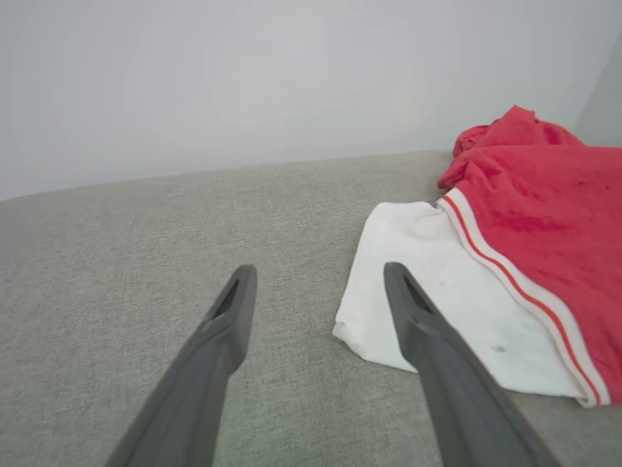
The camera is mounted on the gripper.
spatial distance the surface at (x=503, y=295) to the pale wall seen at (x=234, y=85) (cm) = 40.7
spatial distance the surface at (x=197, y=215) to the surface at (x=234, y=237) (cm) = 5.0
spatial distance the surface at (x=446, y=338) to the surface at (x=238, y=422) (cm) = 12.0
spatial distance the surface at (x=308, y=117) to the surface at (x=530, y=174) (cm) = 32.7
front-most of the surface at (x=446, y=338), the surface at (x=238, y=422) = surface at (x=446, y=338)
measured depth of the pale wall seen at (x=234, y=85) (cm) = 43.4
nearest to cam (the surface at (x=503, y=295)|the surface at (x=234, y=237)) = surface at (x=503, y=295)
